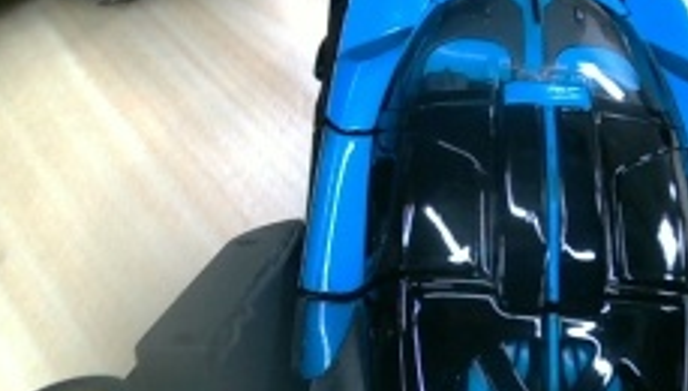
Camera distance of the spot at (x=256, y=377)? Close to 7.1 cm.
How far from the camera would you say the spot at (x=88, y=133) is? Around 16.2 cm.
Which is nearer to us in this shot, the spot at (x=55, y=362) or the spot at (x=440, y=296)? That would be the spot at (x=440, y=296).
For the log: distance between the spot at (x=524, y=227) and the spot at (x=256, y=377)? My estimate is 3.3 cm.
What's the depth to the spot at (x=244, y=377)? Around 6.9 cm.
